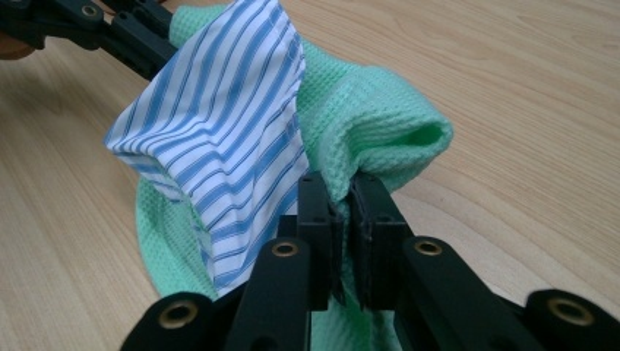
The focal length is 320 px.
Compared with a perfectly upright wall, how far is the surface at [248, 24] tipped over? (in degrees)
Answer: 59 degrees
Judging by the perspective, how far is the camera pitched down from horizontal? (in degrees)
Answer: 57 degrees
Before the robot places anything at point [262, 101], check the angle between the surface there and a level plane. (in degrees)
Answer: 38 degrees
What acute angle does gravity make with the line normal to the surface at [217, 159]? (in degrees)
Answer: 18 degrees
